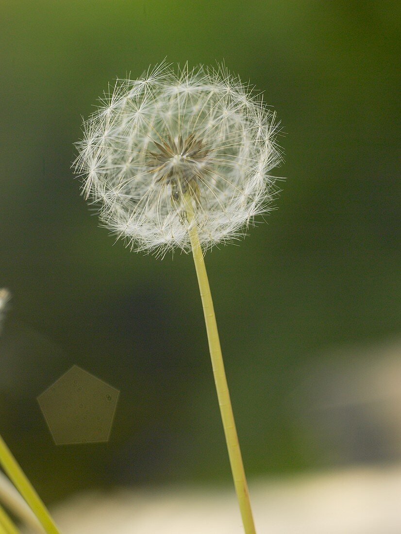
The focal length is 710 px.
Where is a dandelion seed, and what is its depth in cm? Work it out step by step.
Location: (179, 158)
Endpoints: (80, 174), (275, 142)
Size in the image = √((275 − 80)² + (174 − 142)²) = 198 px
Physical size ≈ 4.3 cm
Depth = focal length × physical size ÷ size in the image = 710 × 4.3 ÷ 198 = 15.4 cm
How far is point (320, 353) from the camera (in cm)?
19.1
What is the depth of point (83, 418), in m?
0.187
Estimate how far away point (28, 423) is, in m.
0.185
